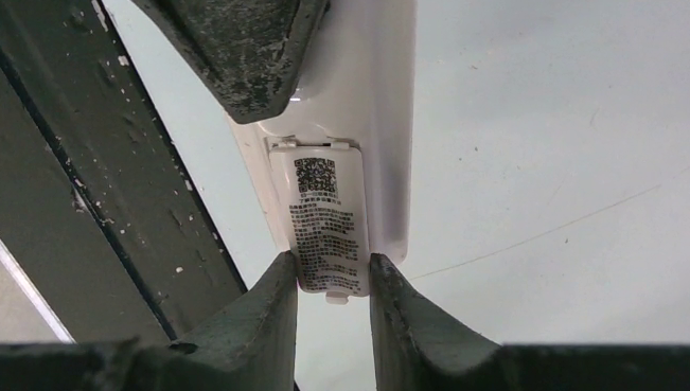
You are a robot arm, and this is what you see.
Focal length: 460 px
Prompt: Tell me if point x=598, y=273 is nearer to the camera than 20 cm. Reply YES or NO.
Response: NO

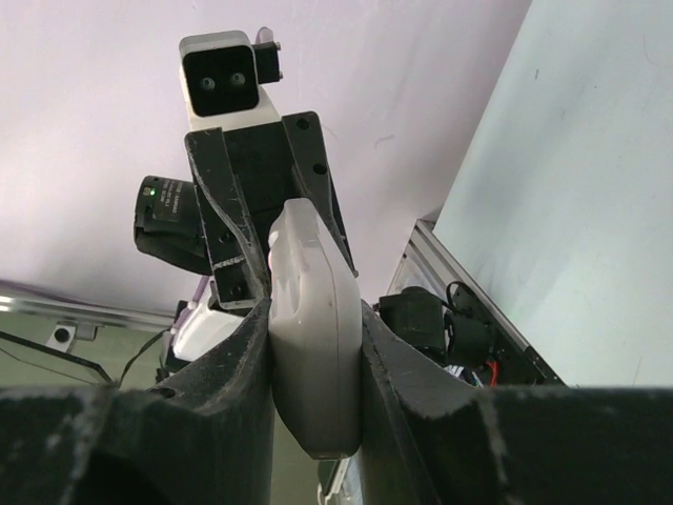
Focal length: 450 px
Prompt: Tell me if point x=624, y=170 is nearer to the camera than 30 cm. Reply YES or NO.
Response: NO

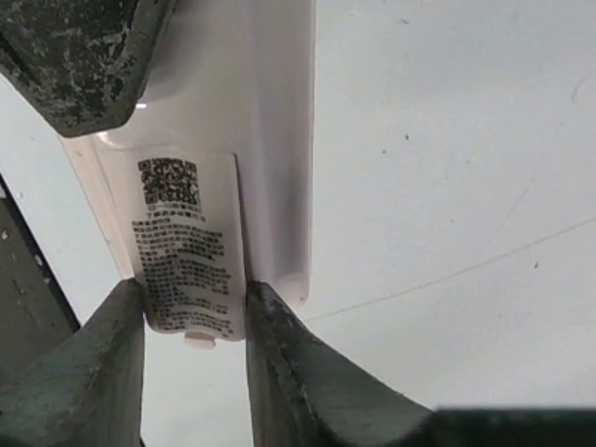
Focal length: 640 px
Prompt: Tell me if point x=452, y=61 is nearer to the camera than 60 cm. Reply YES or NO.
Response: YES

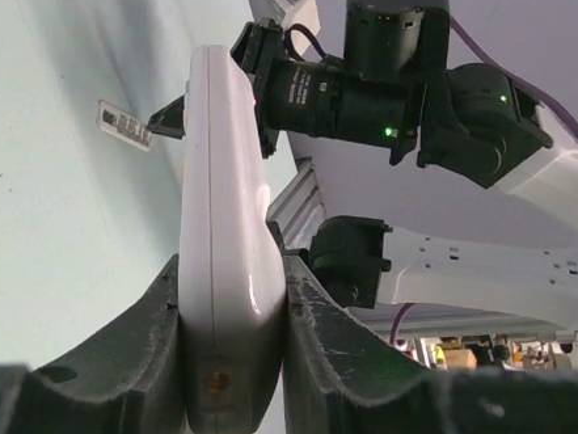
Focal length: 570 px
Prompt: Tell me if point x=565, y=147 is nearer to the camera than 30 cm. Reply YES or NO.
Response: NO

